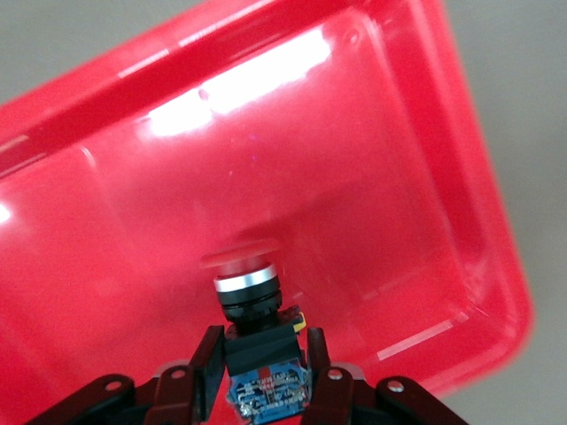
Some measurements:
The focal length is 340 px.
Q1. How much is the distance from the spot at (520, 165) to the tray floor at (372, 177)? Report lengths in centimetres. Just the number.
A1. 9.8

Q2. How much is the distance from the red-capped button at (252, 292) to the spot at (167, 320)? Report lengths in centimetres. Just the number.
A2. 10.0

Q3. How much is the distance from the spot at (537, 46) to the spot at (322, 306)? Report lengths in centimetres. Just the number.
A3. 20.5

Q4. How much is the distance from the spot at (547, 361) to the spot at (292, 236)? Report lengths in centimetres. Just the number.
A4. 22.1

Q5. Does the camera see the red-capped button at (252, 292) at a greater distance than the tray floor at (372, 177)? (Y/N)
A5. N

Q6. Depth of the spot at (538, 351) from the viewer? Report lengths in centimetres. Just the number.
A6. 25.5

